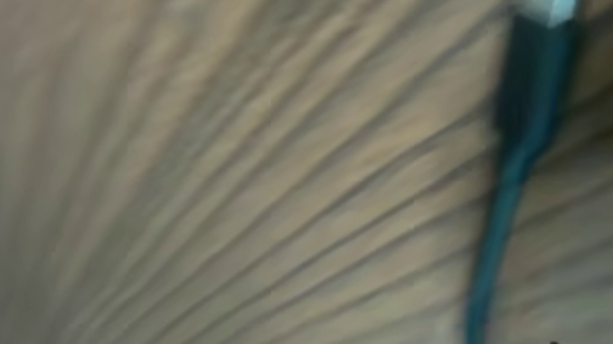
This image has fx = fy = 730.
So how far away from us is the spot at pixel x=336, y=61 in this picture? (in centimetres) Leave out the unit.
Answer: 14.0
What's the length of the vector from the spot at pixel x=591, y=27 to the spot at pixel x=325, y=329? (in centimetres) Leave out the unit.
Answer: 11.1
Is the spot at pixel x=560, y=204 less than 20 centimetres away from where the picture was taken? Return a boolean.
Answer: True
